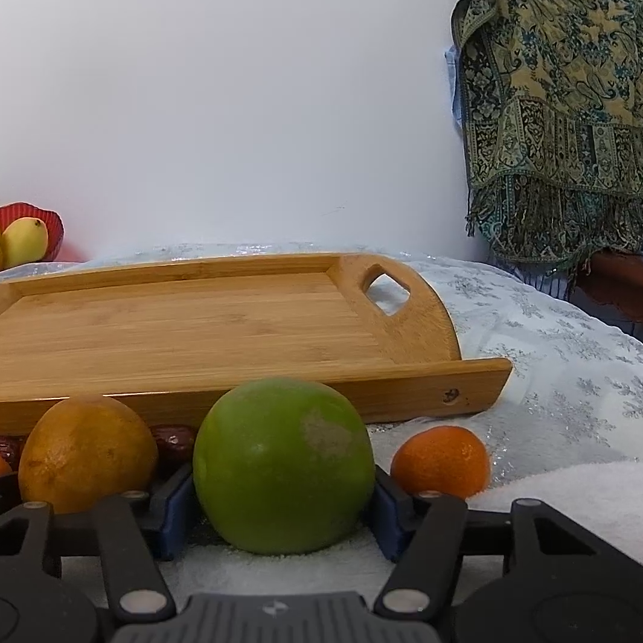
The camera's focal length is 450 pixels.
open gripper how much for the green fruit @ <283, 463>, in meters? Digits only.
0.047
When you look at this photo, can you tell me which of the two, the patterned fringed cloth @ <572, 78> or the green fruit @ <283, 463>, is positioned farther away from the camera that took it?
patterned fringed cloth
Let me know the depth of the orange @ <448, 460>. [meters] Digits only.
0.133
